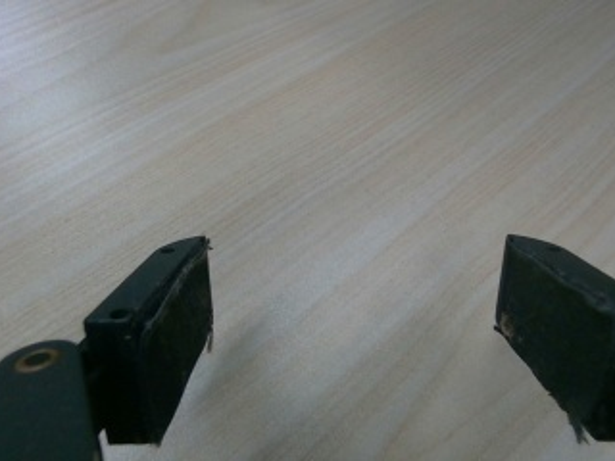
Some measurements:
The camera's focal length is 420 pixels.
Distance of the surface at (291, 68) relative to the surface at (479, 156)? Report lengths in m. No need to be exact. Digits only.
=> 0.09
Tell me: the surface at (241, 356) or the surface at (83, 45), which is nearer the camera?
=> surface at (241, 356)
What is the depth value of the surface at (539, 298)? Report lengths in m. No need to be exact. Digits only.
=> 0.08
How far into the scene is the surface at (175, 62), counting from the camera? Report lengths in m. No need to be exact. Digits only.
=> 0.18
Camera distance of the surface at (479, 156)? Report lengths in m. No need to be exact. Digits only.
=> 0.15
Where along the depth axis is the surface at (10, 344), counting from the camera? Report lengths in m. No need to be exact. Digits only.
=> 0.12
